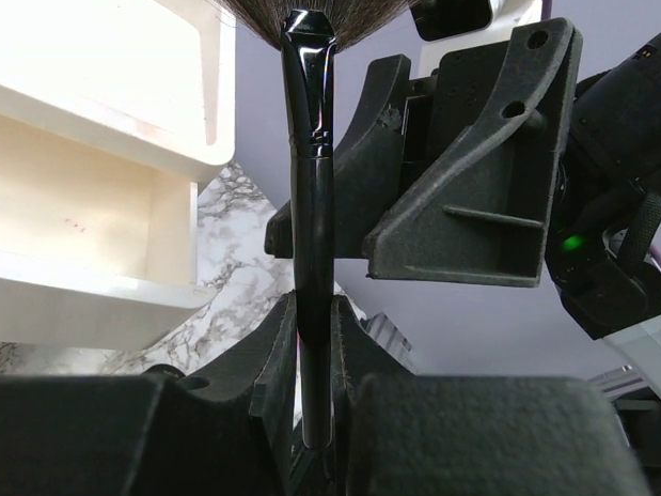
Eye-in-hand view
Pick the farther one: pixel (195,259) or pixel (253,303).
pixel (253,303)
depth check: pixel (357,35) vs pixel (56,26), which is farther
pixel (56,26)
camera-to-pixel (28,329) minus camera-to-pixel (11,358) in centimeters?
-13.5
